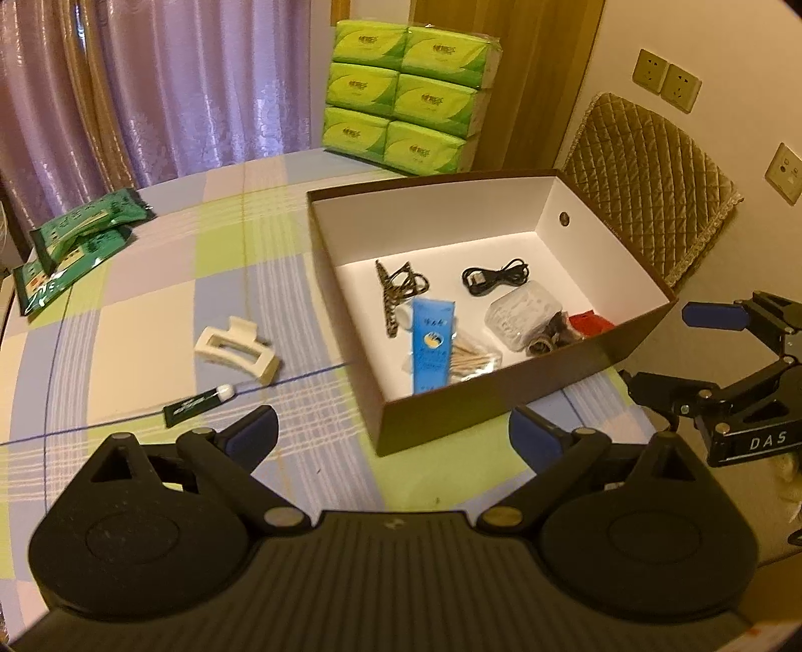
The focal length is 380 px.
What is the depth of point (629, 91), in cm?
62.2
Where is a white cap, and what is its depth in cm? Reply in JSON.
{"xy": [225, 391], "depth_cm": 33.8}
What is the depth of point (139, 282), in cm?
41.8
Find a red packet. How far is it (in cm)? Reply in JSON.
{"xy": [592, 324], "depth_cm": 41.3}
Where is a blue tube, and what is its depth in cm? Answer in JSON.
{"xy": [430, 346], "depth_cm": 36.5}
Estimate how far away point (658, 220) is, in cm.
62.8
